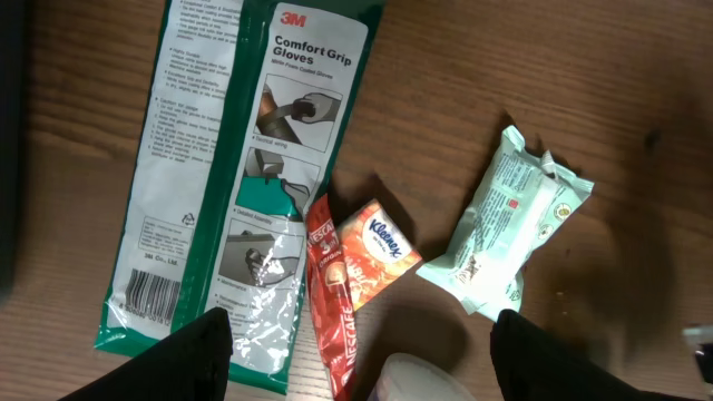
**Question:** To widen the gap between the tissue packet at (x=530, y=193) and the orange Kleenex packet at (x=380, y=254) by nudging only the orange Kleenex packet at (x=380, y=254), which side of the orange Kleenex packet at (x=380, y=254) do you touch, right or left, in the camera's view?
**Answer:** right

**Question:** If a robot asked for the item further right, in the camera's view, chose wrongly, which did it take, the orange Kleenex packet at (x=380, y=254) or the tissue packet at (x=530, y=193)?
**Answer:** the orange Kleenex packet

